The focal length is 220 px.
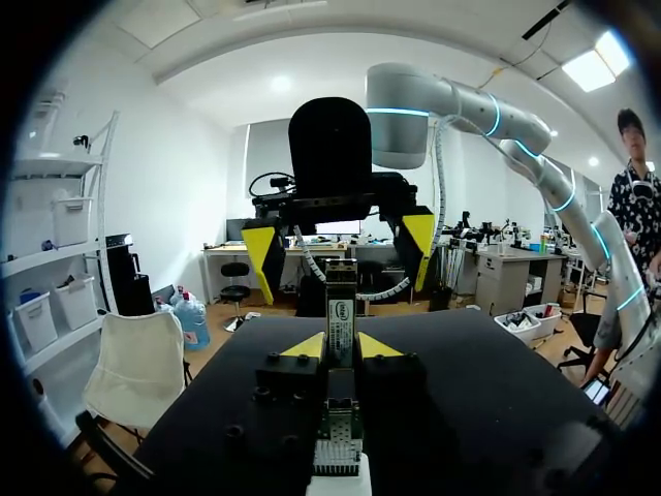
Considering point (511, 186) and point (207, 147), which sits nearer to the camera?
point (207, 147)

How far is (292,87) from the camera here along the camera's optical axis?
192.2 cm

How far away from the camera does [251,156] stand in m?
2.84

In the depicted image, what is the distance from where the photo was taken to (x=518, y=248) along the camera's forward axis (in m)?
2.07

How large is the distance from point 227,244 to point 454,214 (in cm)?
319.3

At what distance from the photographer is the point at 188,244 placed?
6.897 feet

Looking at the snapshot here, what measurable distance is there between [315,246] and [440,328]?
2.02 meters

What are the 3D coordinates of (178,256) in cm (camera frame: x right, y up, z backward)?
(-179.8, -4.5, -192.1)

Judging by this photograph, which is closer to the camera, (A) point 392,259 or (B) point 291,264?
(A) point 392,259

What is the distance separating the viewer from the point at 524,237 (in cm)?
212.9

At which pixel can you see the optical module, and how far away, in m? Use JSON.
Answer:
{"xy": [341, 315], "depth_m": 0.102}

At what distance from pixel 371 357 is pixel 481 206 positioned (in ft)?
10.87

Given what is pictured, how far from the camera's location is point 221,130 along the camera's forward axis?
2518mm

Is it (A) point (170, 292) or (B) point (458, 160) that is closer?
(A) point (170, 292)

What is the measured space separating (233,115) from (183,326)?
8.918ft

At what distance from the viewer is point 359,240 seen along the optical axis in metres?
2.63

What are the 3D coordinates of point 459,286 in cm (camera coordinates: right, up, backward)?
(139.0, -39.8, -225.8)

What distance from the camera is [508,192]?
250.4cm
